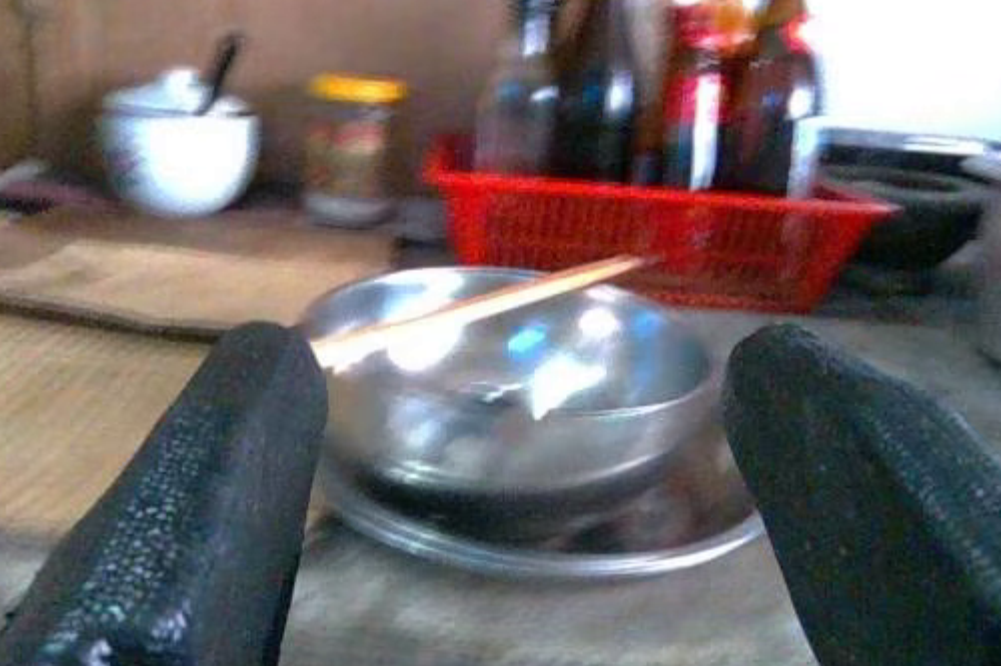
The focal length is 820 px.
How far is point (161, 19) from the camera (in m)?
0.691
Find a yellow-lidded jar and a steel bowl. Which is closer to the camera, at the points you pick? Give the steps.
Yellow-lidded jar: pixel (355, 109), depth ≈ 62.8 cm
Steel bowl: pixel (515, 425), depth ≈ 22.4 cm
Comparison: 22.4 < 62.8
Closer to the camera: steel bowl
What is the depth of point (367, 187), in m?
0.649
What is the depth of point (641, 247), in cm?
53.6
